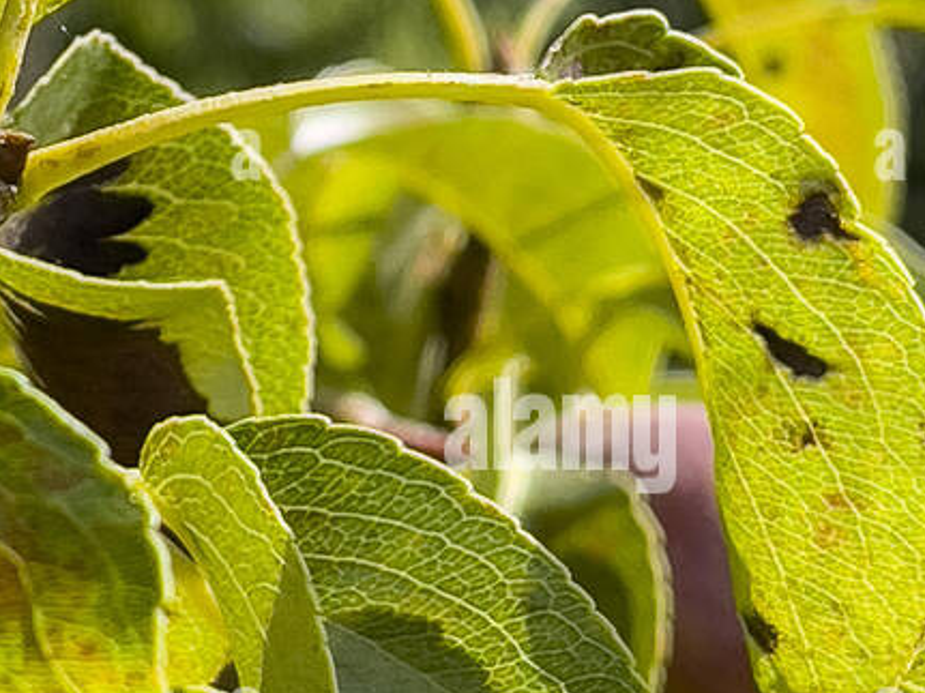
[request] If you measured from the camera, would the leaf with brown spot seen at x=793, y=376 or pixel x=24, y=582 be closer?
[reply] pixel x=24, y=582
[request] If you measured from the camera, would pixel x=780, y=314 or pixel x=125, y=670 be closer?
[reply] pixel x=125, y=670
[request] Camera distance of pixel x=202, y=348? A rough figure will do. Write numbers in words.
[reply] twenty-eight centimetres
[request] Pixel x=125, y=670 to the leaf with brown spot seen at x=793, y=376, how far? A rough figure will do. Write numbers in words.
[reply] seven centimetres
